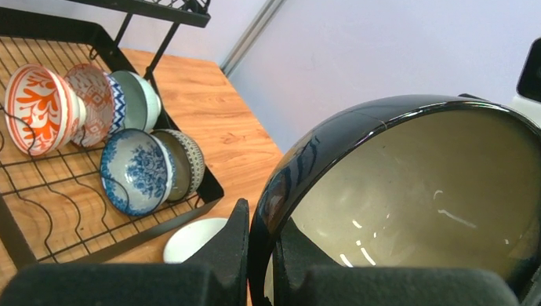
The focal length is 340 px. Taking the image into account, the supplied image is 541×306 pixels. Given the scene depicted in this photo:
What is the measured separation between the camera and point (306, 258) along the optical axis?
8.5 centimetres

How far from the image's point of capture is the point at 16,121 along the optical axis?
0.445 m

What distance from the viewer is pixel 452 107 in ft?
0.350

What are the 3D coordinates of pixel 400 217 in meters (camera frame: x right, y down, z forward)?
(0.058, 0.029, 0.152)

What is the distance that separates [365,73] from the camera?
0.810 m

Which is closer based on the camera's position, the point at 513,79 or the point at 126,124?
the point at 126,124

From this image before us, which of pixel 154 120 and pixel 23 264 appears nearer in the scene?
pixel 23 264

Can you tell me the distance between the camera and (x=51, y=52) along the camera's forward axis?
0.590m

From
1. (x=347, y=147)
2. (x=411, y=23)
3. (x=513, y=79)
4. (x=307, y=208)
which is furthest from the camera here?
(x=411, y=23)

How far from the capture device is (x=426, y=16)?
0.729m

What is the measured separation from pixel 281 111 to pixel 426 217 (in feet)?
2.641

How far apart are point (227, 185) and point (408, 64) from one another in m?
0.475

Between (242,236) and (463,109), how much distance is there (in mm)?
80

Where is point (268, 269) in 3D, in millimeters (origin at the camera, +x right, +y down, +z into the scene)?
(-1, 36, 103)

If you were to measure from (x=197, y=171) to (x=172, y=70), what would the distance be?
0.419 metres

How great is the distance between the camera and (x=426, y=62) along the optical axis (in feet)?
2.415

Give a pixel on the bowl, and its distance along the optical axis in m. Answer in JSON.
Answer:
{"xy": [429, 202], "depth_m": 0.149}

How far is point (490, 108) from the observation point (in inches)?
4.35
